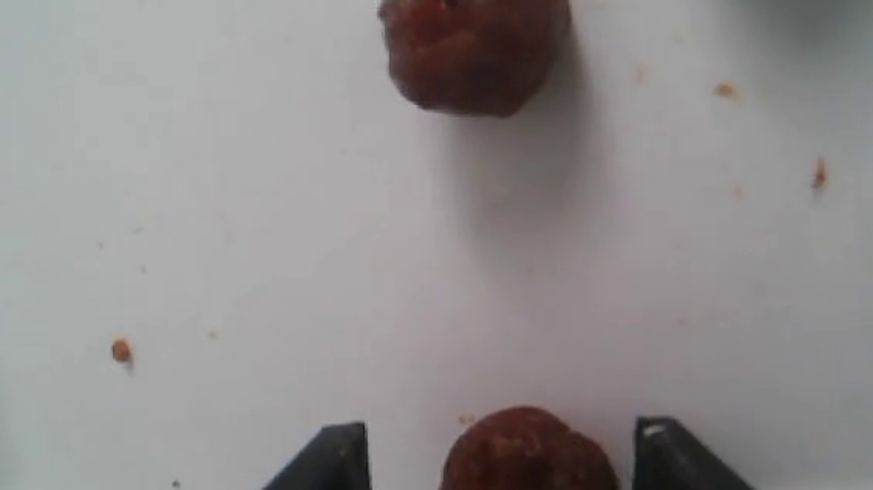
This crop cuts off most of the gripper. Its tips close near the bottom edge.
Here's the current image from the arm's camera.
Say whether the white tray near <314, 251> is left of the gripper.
Yes
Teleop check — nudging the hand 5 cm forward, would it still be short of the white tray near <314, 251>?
No
